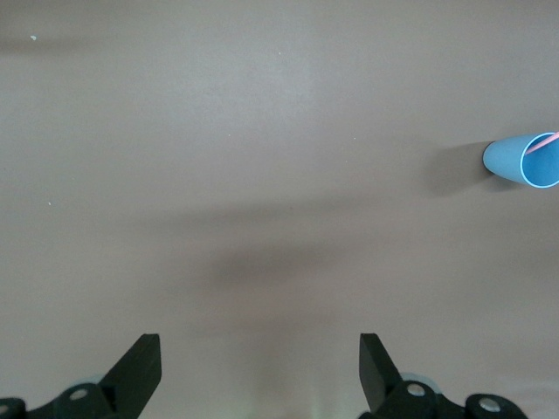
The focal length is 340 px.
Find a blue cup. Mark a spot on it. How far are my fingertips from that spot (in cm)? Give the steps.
Where the fingertips would meet: at (260, 341), depth: about 16.4 cm
Blue cup: at (534, 169), depth: about 52.6 cm
Forward = object depth - fingertip depth = 52.6 - 16.4 = 36.2 cm
Right of the fingertips: about 40.7 cm
Down from the fingertips: about -13.1 cm
Total distance = sqrt(forward^2 + right^2 + down^2) = sqrt(36.2^2 + 40.7^2 + (-13.1)^2) = 56.0 cm
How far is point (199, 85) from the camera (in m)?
0.510
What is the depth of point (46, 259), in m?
0.563
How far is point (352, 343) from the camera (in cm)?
64.0
